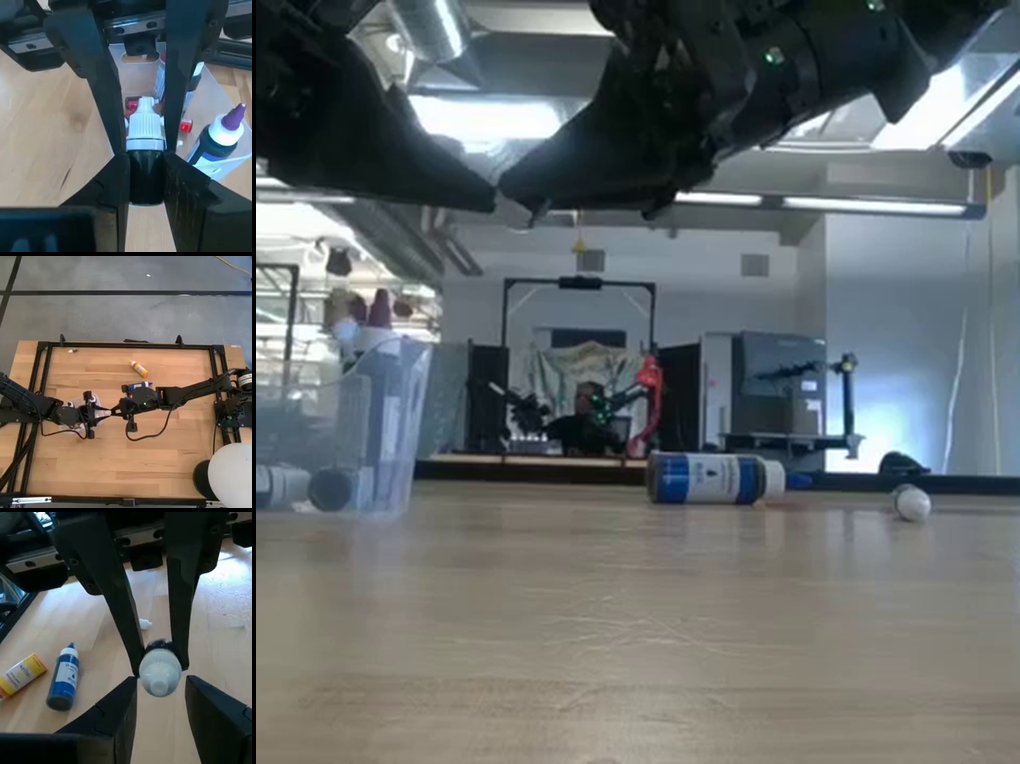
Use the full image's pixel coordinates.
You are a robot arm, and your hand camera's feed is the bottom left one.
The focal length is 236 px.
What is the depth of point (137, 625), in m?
0.117
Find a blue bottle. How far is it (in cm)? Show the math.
Pixel: (64, 678)
Endpoints: (53, 673), (77, 679)
Apparent size = √((77 − 53)² + (679 − 673)²) = 25 px
Real size ≈ 3.3 cm
Distance from the camera = focal length × real size / apparent size = 236 × 3.3 / 25 = 31.2 cm
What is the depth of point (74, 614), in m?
0.502
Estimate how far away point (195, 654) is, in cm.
31.9
